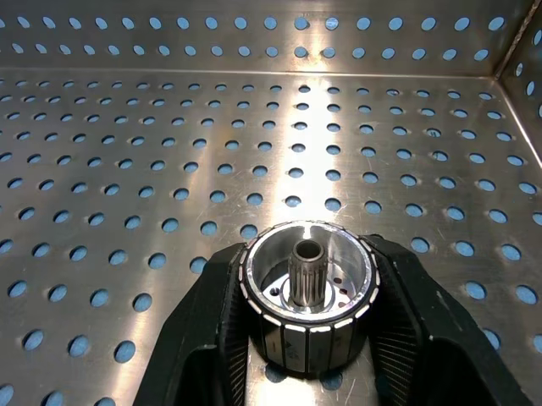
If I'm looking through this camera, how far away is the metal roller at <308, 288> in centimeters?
8.3
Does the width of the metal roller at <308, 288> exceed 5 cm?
no
